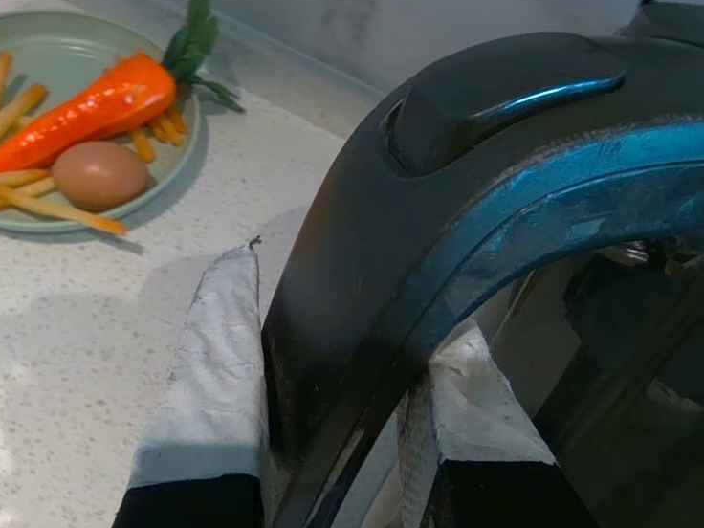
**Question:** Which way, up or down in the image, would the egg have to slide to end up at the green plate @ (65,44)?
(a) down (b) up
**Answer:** b

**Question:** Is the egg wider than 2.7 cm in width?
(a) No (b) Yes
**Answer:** b

